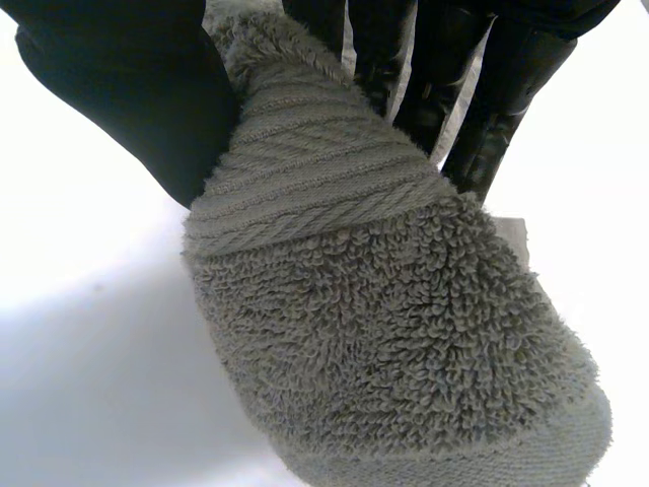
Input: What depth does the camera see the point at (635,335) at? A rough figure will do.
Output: about 356 millimeters
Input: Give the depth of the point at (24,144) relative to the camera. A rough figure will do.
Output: about 245 millimeters
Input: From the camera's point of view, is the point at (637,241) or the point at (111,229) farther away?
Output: the point at (637,241)
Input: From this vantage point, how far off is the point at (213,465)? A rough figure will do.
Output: about 235 millimeters
